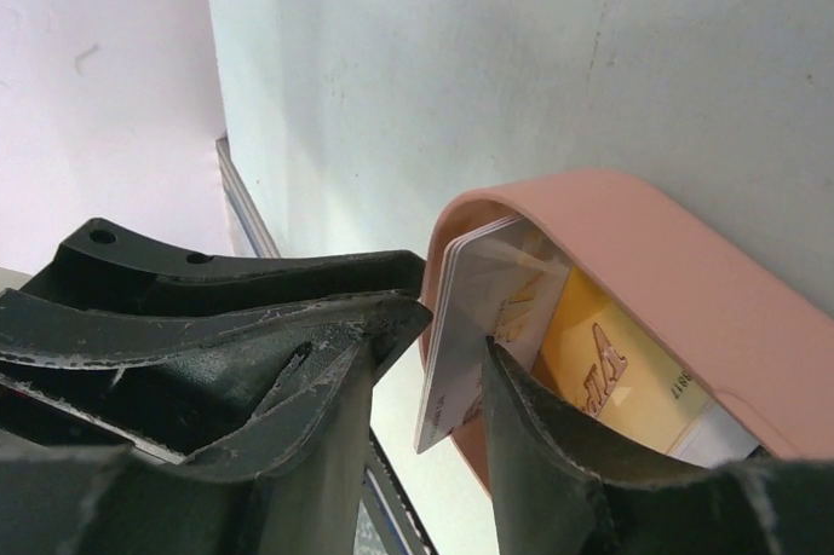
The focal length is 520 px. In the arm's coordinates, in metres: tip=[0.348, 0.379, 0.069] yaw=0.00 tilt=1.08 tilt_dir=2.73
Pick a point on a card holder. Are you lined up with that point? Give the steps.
Card holder: pixel (821, 398)
Where the gripper would land, going straight down: (567, 299)
Error right in the picture ≈ 0.083 m
Error up in the picture ≈ 0.034 m, ignoring height (the point only appears below the landing spot because of the viewpoint)
Picture right, in the arm's axes = (cos(yaw), sin(yaw)) = (cos(0.00), sin(0.00)) = (1.000, 0.000)
Picture up, in the arm's axes = (-sin(yaw), cos(yaw)) = (0.000, 1.000)
Move = error right × picture right + error up × picture up = 0.083 × (1.000, 0.000) + 0.034 × (0.000, 1.000) = (0.083, 0.034) m
Target = tip + move = (0.348, 0.379) + (0.083, 0.034) = (0.431, 0.413) m
Length of the move = √(0.083² + 0.034²) = 0.090 m
Lined up (within 0.02 m)? 0.090 ≥ 0.02, so no
